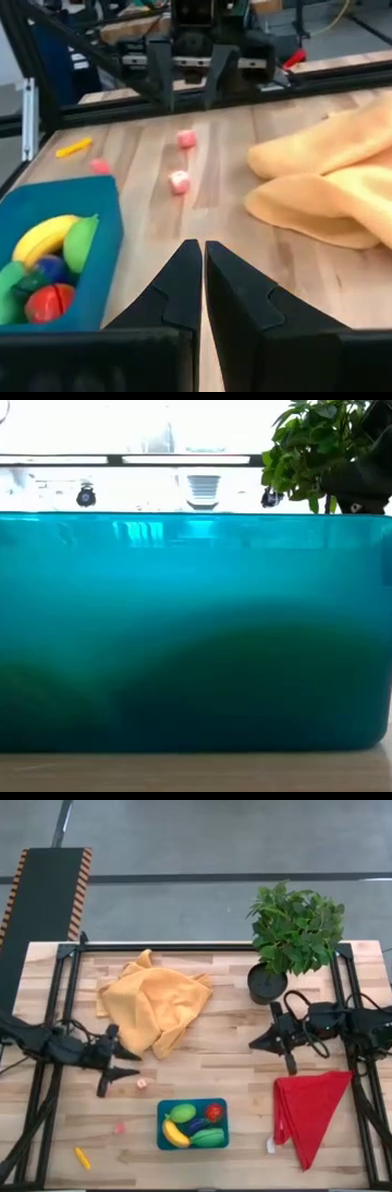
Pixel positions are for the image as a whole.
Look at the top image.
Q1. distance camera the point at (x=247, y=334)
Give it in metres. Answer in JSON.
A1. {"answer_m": 0.066}

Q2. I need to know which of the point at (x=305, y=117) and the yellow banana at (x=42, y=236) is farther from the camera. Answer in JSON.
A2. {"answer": "point at (x=305, y=117)"}

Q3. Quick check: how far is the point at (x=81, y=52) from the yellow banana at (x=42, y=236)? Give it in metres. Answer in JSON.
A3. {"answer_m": 0.383}

